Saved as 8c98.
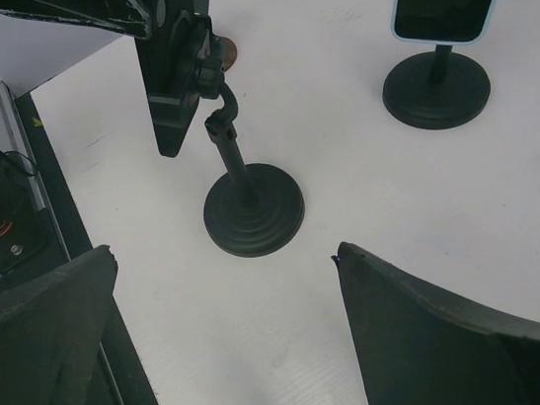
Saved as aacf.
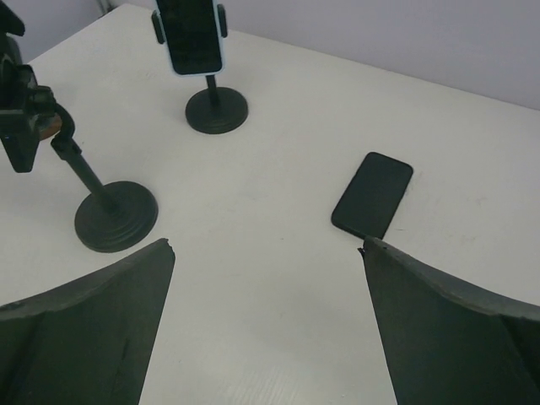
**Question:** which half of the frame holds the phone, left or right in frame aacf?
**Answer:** right

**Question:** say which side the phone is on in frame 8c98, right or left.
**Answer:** right

